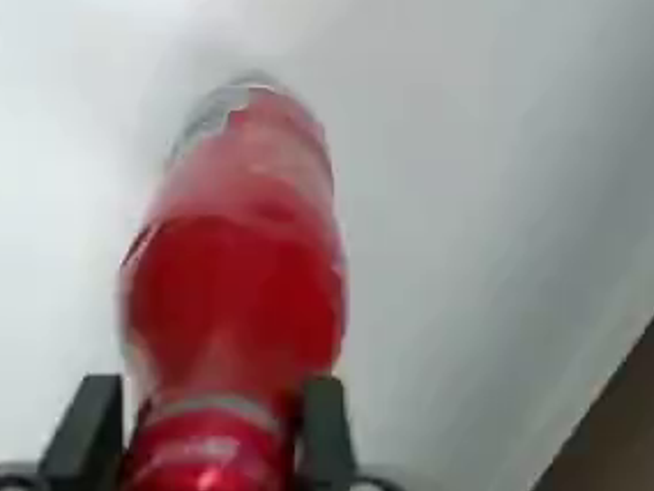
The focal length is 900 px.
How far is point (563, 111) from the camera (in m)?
0.300
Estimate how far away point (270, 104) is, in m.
0.271
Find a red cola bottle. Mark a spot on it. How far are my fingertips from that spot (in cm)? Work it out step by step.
Where the fingertips would meet: at (214, 425), depth ≈ 15.6 cm
Red cola bottle: at (236, 266), depth ≈ 17.0 cm
Forward = object depth - fingertip depth = 17.0 - 15.6 = 1.4 cm
Right of the fingertips ≈ 0.3 cm
Down from the fingertips ≈ -2.6 cm
Distance = sqrt(forward^2 + right^2 + down^2) = sqrt(1.4^2 + 0.3^2 + (-2.6)^2) = 3.0 cm
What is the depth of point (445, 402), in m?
0.326
